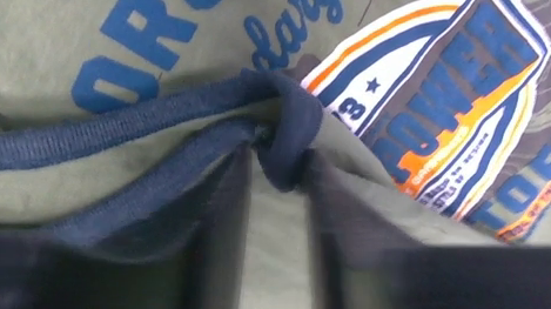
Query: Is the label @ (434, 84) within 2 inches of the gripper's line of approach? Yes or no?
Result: no
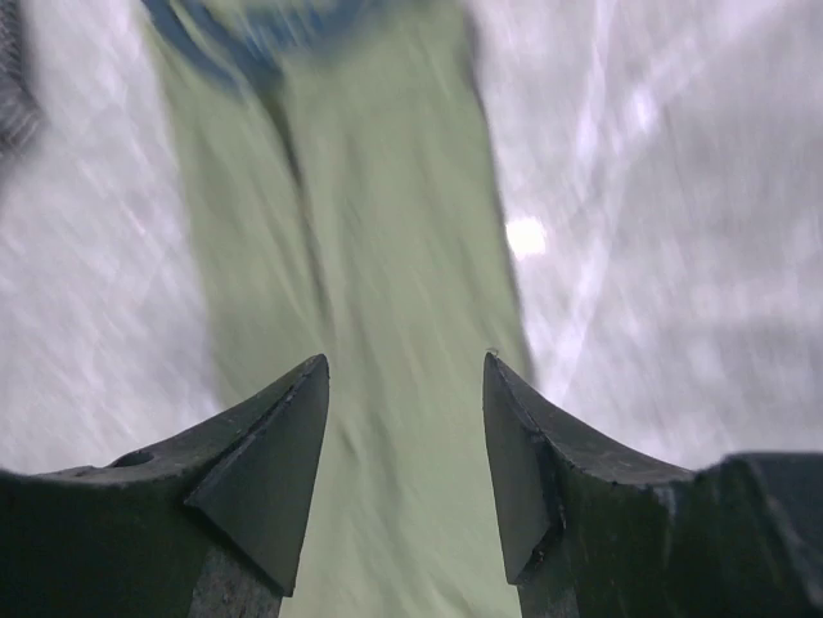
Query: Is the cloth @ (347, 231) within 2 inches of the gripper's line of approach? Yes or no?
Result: no
